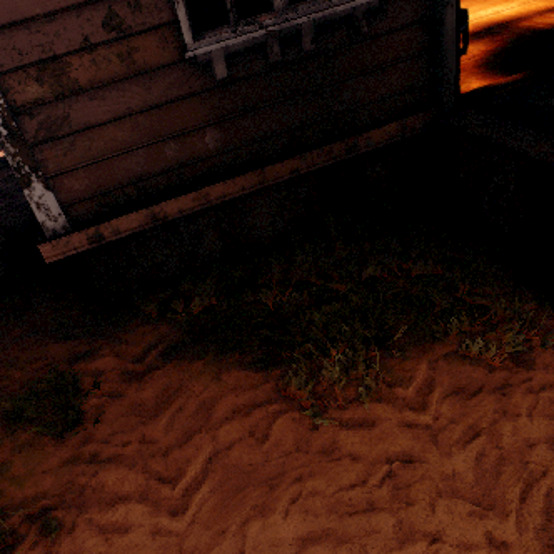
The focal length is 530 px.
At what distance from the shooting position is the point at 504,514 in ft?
7.62

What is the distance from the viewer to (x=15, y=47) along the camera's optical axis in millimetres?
3461

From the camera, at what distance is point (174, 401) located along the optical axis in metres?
3.33

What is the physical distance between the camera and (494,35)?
20.1 feet

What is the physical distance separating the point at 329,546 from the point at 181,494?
0.85 m

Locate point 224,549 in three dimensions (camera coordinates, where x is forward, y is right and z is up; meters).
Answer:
(2.34, -0.25, -1.29)

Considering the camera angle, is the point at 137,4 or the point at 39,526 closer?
the point at 39,526

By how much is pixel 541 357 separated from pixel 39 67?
11.5ft

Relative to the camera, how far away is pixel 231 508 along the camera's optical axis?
2.54 m

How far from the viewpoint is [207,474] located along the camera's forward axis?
277 cm

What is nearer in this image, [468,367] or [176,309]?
[468,367]

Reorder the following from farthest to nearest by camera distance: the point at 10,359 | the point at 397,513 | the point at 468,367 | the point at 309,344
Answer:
the point at 10,359, the point at 309,344, the point at 468,367, the point at 397,513

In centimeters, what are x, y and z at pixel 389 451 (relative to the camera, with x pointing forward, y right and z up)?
(265, 58, -92)

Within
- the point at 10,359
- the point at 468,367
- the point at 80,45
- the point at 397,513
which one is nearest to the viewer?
the point at 397,513

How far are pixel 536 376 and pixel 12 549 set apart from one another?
3.02m

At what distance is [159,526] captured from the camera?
2525 millimetres

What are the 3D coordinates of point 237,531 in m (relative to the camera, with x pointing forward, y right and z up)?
(2.41, -0.19, -1.24)

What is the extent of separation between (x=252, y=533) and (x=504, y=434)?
54.6 inches

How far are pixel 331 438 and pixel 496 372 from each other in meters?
1.07

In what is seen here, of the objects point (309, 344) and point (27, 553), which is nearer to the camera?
point (27, 553)

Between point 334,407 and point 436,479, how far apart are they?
2.34 ft

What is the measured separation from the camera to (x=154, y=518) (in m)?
2.57

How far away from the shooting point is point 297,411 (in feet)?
9.97
